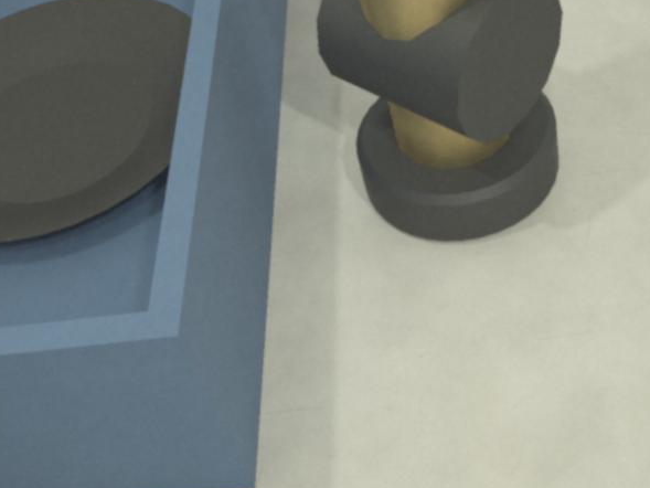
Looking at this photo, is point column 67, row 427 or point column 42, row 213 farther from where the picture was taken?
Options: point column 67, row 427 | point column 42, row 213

point column 42, row 213

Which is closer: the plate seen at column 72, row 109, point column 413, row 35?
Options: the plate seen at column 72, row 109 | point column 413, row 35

point column 413, row 35

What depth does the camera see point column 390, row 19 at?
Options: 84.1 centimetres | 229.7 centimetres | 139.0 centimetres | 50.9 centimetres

50.9 centimetres

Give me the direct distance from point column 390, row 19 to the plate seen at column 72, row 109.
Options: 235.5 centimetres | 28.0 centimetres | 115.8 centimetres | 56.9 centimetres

28.0 centimetres

